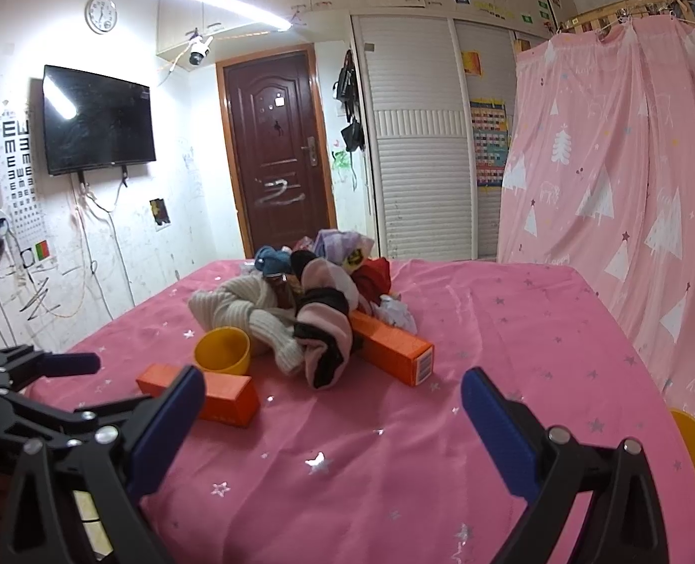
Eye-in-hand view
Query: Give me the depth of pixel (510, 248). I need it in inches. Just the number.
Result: 61.0
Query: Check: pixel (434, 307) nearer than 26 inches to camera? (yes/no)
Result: Yes
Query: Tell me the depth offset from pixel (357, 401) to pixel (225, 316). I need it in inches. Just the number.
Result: 1.8
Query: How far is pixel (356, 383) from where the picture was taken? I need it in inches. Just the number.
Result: 7.9
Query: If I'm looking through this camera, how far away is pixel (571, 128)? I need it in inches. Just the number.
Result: 38.2
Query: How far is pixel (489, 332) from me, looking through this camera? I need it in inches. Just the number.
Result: 9.5
